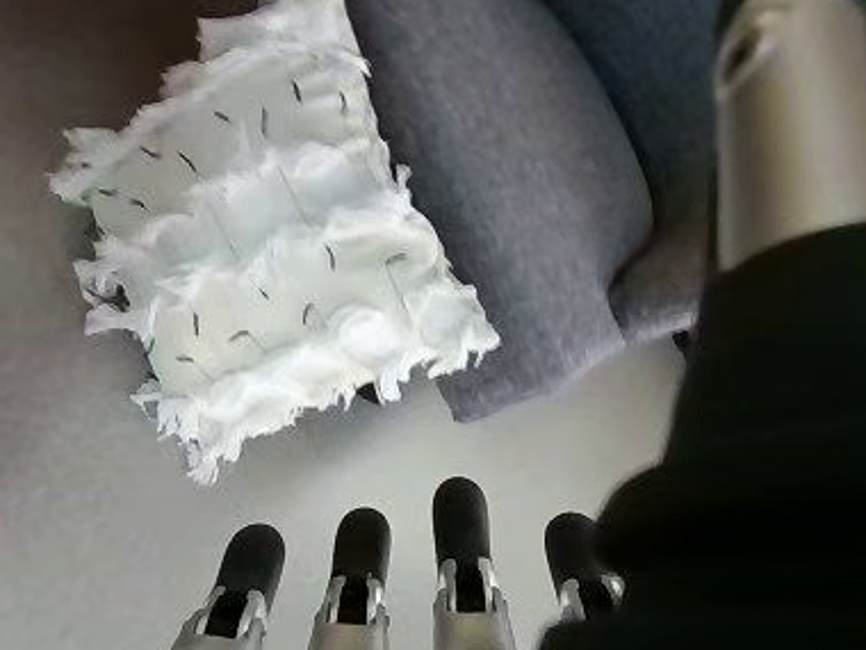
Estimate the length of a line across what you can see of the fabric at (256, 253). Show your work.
Actual size ~ 37.0 cm
Edge pixels: (174, 69), (325, 406)
Apparent size = sqrt((325 - 174)**2 + (406 - 69)**2) = 369 px
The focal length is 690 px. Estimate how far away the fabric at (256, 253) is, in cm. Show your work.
Depth = focal length * actual size / apparent size = 690 * 37.0 / 369 = 69.2 cm
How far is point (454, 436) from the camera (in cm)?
112.2
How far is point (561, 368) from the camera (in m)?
0.708
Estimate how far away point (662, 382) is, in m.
1.761
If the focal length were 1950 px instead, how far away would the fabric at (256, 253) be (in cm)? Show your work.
Depth = focal length * actual size / apparent size = 1950 * 37.0 / 369 = 195.5 cm
